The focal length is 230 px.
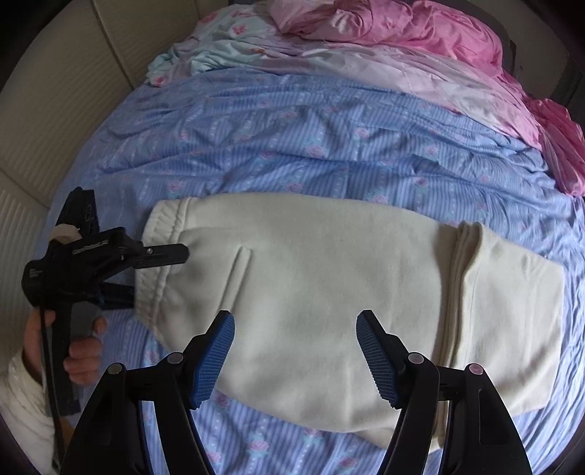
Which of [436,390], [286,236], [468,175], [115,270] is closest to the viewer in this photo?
[436,390]

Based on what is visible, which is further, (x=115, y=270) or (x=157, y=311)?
(x=157, y=311)

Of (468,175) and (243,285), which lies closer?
(243,285)

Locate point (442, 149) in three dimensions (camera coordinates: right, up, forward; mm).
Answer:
(207, 142, 243)

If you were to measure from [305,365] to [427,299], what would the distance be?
13.6 centimetres

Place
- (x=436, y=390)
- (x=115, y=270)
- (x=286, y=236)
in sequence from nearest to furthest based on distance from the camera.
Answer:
(x=436, y=390), (x=115, y=270), (x=286, y=236)

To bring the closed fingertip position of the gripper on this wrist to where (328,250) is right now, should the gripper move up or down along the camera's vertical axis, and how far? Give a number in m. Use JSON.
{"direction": "up", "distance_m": 0.037}

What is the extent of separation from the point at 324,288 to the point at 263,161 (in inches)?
7.04

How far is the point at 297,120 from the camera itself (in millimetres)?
262

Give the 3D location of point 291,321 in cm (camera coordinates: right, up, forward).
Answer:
(-0.3, -6.2, 19.3)

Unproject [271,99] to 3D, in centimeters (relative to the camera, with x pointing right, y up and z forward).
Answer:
(-3.5, 22.8, 28.3)

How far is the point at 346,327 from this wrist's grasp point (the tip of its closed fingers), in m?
0.084

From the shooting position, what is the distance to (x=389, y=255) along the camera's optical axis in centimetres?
20.7

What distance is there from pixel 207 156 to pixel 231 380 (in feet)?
0.907

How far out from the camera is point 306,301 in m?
0.200

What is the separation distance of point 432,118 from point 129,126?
1.965ft

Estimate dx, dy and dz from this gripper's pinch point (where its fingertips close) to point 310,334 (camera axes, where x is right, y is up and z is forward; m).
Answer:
(0.013, -0.037, 0.061)

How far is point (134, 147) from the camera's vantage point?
0.292m

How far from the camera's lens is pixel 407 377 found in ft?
0.214

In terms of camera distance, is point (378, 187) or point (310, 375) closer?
point (310, 375)

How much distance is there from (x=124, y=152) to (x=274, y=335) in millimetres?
402

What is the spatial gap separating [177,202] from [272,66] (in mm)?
354

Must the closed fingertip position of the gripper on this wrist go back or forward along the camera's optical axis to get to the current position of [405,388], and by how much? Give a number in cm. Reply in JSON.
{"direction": "back", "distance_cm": 6.8}

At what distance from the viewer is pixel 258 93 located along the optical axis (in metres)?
0.303

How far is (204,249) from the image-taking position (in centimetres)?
20.3

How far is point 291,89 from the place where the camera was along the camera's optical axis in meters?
0.307

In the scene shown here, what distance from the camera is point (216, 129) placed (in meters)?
0.276
